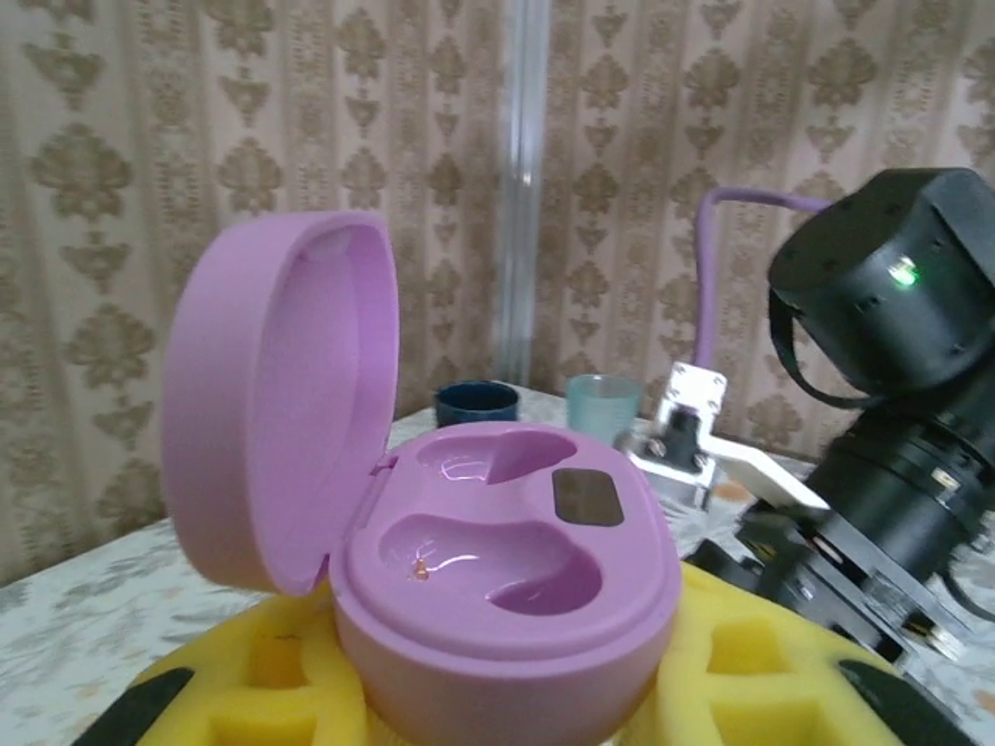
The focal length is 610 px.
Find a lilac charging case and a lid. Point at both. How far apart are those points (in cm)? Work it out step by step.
Lilac charging case: at (499, 563), depth ≈ 7.2 cm
Lid: at (282, 356), depth ≈ 7.1 cm
Offset across the image ≈ 3.5 cm
Depth offset = 7.2 − 7.1 = 0.1 cm
Distance = √(offset across the image² + depth offset²) = √(3.5² + 0.1²) = 3.5 cm
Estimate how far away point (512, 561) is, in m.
0.07
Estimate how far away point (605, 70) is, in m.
0.80
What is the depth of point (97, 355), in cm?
48.4
